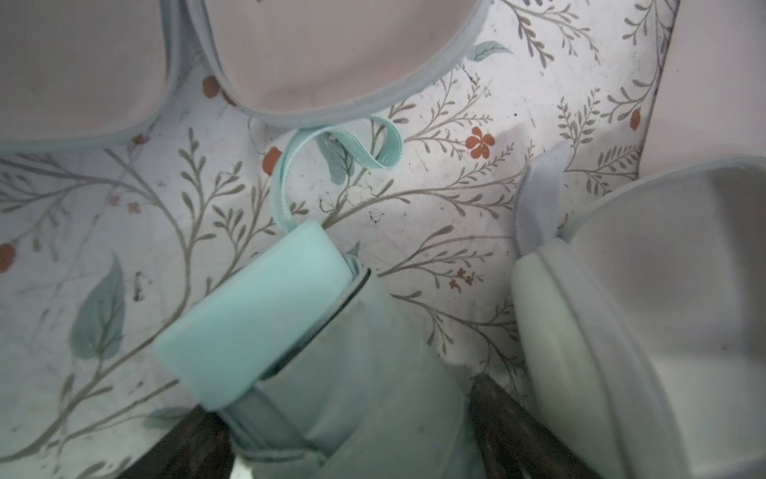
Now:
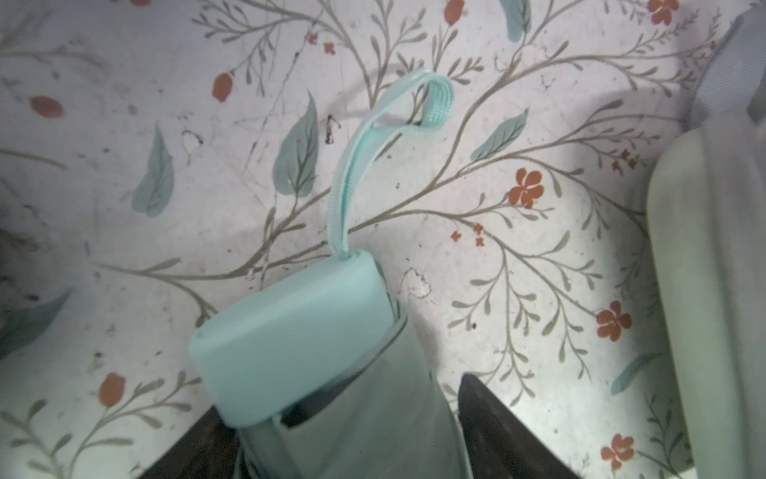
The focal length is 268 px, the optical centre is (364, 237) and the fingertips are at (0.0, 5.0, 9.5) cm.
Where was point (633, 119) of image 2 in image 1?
[464, 241]
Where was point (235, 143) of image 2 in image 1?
[21, 313]
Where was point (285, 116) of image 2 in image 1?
[83, 279]
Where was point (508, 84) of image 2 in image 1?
[336, 223]
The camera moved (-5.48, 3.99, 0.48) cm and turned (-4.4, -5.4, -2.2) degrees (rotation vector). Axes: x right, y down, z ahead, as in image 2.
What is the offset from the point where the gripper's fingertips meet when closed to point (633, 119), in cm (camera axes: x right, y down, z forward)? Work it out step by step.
Same point in image 1: (464, 241)
Lens distortion: small
With the camera's turn undone = (464, 241) rotated by (4.4, 5.4, 2.2) degrees = (494, 225)
Shift in x = 494 − 633 = -139 px
Pixels from centre = 494 − 364 = 130 px
Depth = (focal length × move right − pixels from centre × move ahead) ÷ shift = (268 × (-5.48) − 130 × 0.48) ÷ (-139) = (-1468.64 − 62.4) ÷ (-139) = -1531.04 ÷ (-139) = 11.0 cm
Right of the camera ≈ 11.1 cm
Down from the camera ≈ -4.6 cm
Offset = (right, down, depth) − fingertips = (11.1, -4.6, 11.0) − (0.0, 5.0, 9.5) = (11.1, -9.6, 1.5) cm
If I closed now, would that point be between the fingertips? no
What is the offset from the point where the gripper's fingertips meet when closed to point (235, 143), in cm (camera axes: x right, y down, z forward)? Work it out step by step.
Same point in image 1: (21, 313)
Lens distortion: small
With the camera's turn undone = (21, 313) rotated by (4.4, 5.4, 2.2) degrees = (83, 273)
Shift in x = 83 − 235 = -152 px
Pixels from centre = 83 − 364 = -281 px
Depth = (focal length × move right − pixels from centre × move ahead) ÷ shift = (268 × (-5.48) − (-281) × 0.48) ÷ (-152) = (-1468.64 − (-134.88)) ÷ (-152) = -1333.76 ÷ (-152) = 8.8 cm
Right of the camera ≈ -4.2 cm
Down from the camera ≈ -2.9 cm
Offset = (right, down, depth) − fingertips = (-4.2, -2.9, 8.8) − (0.0, 5.0, 9.5) = (-4.2, -7.9, -0.7) cm
If I closed now, would that point be between the fingertips? no
